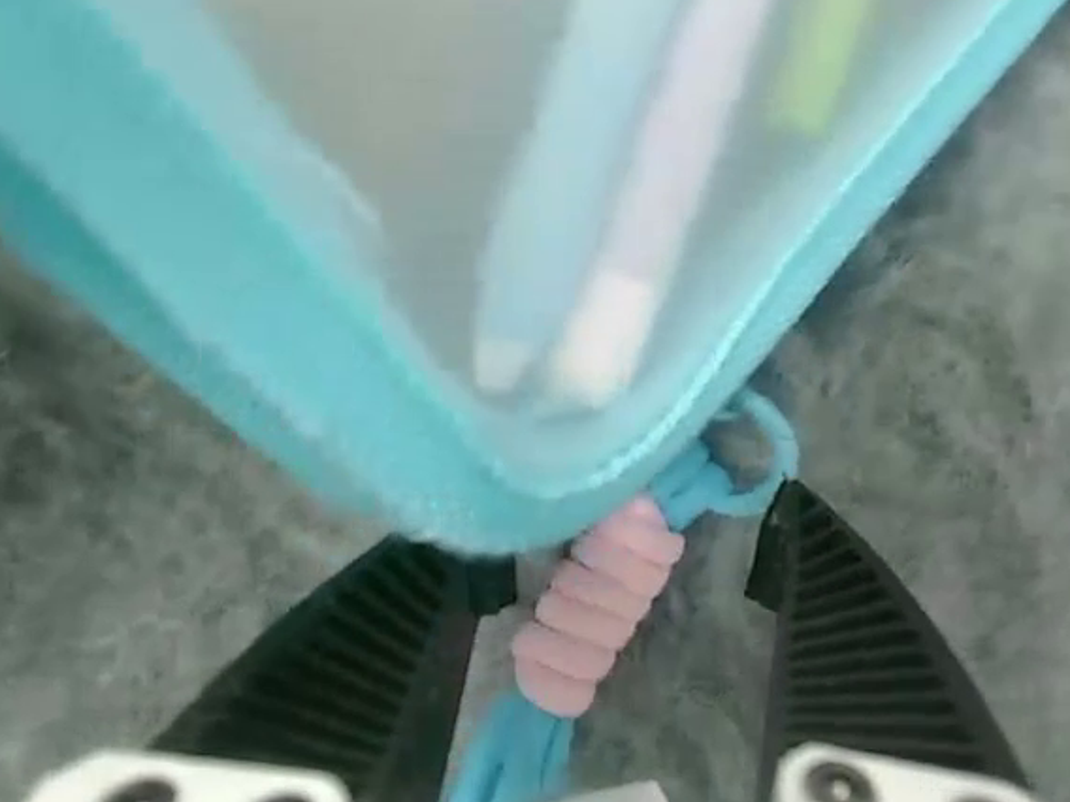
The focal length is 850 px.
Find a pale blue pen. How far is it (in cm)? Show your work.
Pixel: (552, 209)
Edge pixels: (529, 131), (624, 166)
Size in pixels = sqrt((624 - 529)**2 + (166 - 131)**2) = 101 px
Real size ~ 1.6 cm
Distance from the camera = focal length * real size / size in pixels = 850 * 1.6 / 101 = 13.5 cm
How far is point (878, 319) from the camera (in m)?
0.146
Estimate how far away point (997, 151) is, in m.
0.148
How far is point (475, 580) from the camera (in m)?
0.118
